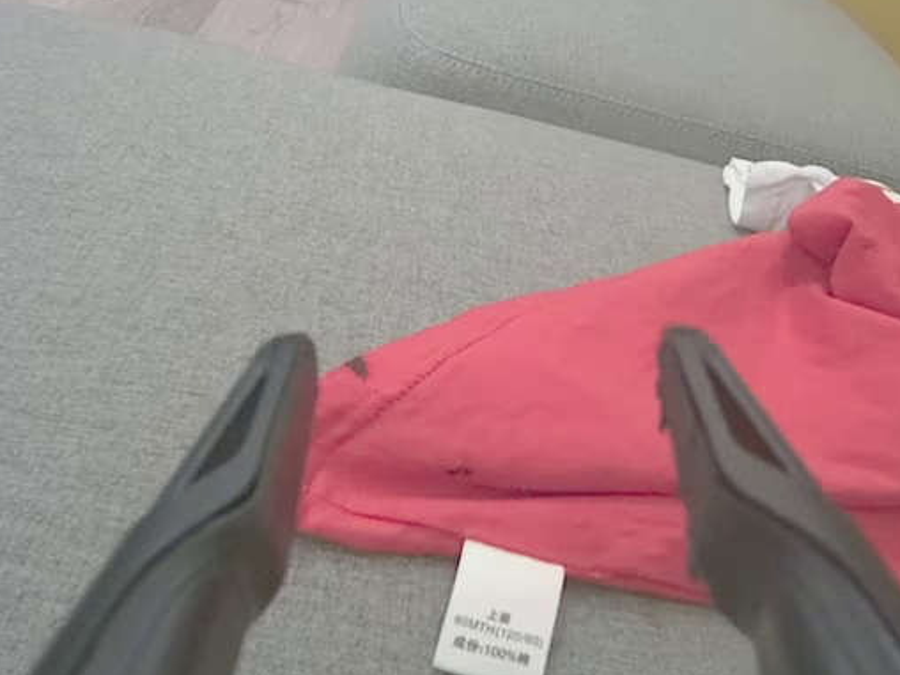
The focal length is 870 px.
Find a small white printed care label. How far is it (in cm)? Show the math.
Location: (493, 645)
Edges: (449, 604), (552, 631)
Apparent span = √((552 - 449)² + (631 - 604)²) = 106 px
Actual span ≈ 2.5 cm
Depth = focal length · actual span / apparent span = 870 · 2.5 / 106 = 20.5 cm
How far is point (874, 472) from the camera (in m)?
0.241
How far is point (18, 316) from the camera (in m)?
0.247
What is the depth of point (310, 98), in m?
0.419
